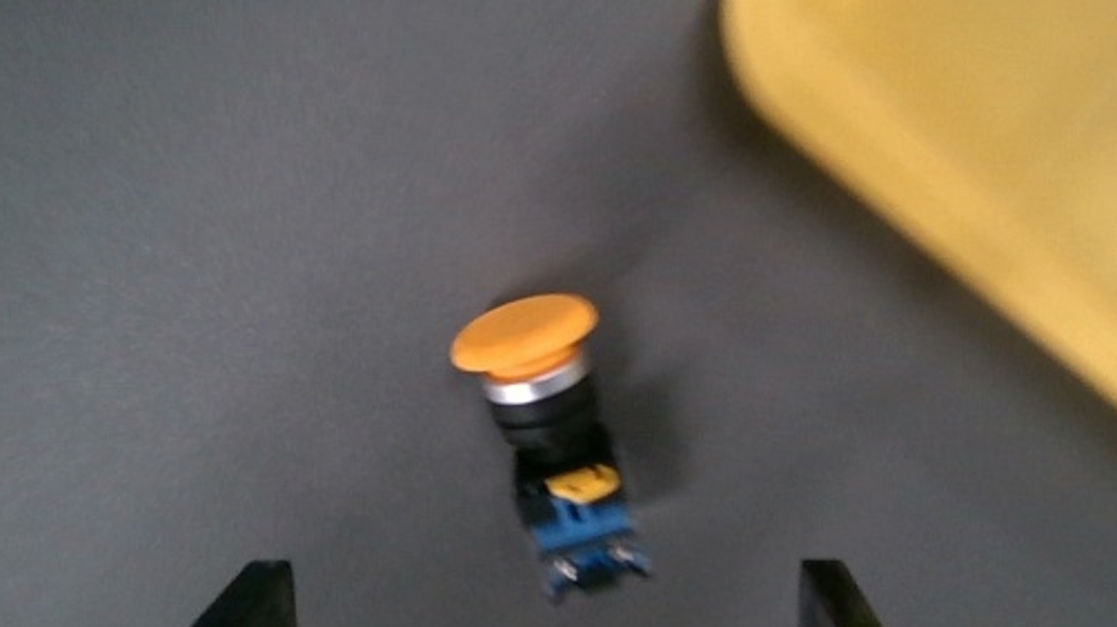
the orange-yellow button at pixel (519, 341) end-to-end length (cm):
3.8
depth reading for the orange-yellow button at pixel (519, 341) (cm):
21.4
